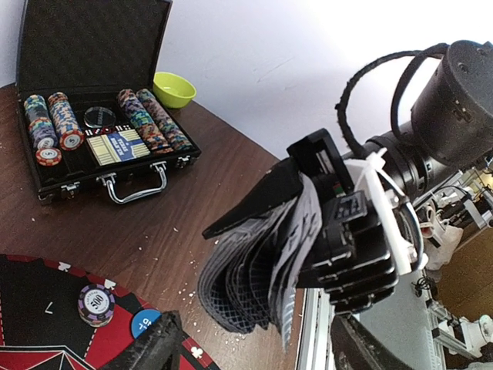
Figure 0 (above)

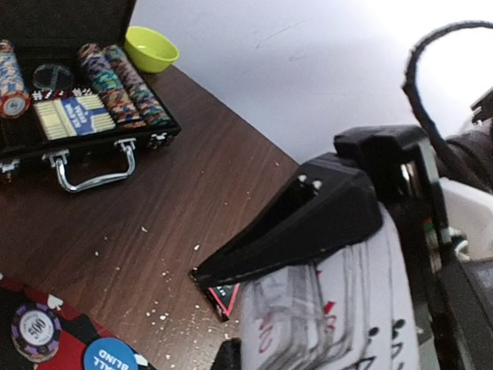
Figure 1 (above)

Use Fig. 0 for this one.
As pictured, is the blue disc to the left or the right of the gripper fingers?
left
